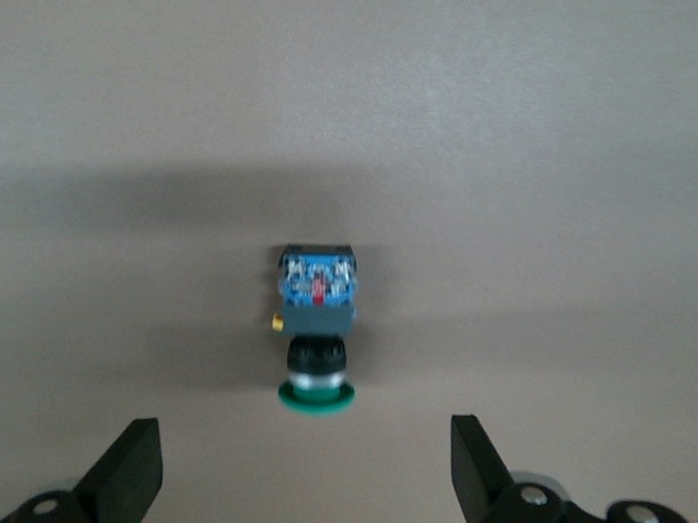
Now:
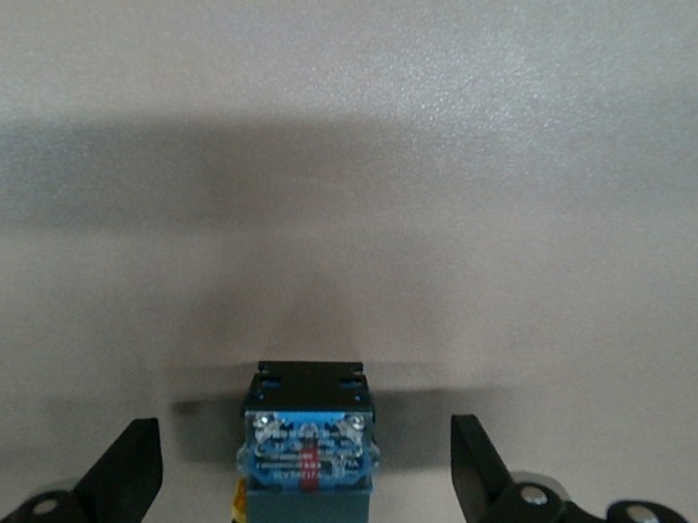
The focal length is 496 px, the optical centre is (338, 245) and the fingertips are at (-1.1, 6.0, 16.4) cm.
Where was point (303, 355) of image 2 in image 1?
[313, 238]
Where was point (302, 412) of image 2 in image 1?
[314, 256]
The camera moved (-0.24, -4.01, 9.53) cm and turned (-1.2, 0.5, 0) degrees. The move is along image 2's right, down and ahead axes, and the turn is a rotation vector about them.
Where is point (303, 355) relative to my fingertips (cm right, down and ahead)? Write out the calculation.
Match in image 1: (313, 238)
Lens distortion: small
With the camera's turn undone = (313, 238) rotated by (1.2, -0.5, 0) degrees = (309, 228)
Disparity in y = 228 - 355 = -127 px
Pixels from centre = 228 - 245 = -17 px
Depth = (focal length · move down - pixels from centre · move ahead) / disparity = (496 · (-4.01) - (-17) · 9.53) / (-127) = (-1988.96 - (-162.01)) / (-127) = -1826.95 / (-127) = 14.4 cm
Right of the camera = (x - centre x) · depth / focal length = (303 - 338) · 14.4 / 496 = -1.0 cm
Down from the camera = (y - centre y) · depth / focal length = (355 - 245) · 14.4 / 496 = 3.2 cm
Offset = (right, down, depth) - fingertips = (-1.0, 3.2, 14.4) - (-1.1, 6.0, 16.4) = (0.1, -2.8, -2.0) cm
Between the fingers? no
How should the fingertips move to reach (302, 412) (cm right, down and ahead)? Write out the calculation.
Match in image 1: (314, 256)
Lens distortion: small
With the camera's turn undone = (314, 256) rotated by (1.2, -0.5, 0) degrees = (310, 246)
Disparity in y = 246 - 412 = -166 px
Pixels from centre = 246 - 245 = 1 px
Depth = (focal length · move down - pixels from centre · move ahead) / disparity = (496 · (-4.01) - 1 · 9.53) / (-166) = (-1988.96 - 9.53) / (-166) = -1998.49 / (-166) = 12.0 cm
Right of the camera = (x - centre x) · depth / focal length = (302 - 338) · 12.0 / 496 = -0.9 cm
Down from the camera = (y - centre y) · depth / focal length = (412 - 245) · 12.0 / 496 = 4.0 cm
Offset = (right, down, depth) - fingertips = (-0.9, 4.0, 12.0) - (-1.1, 6.0, 16.4) = (0.2, -2.0, -4.4) cm
Between the fingers? no
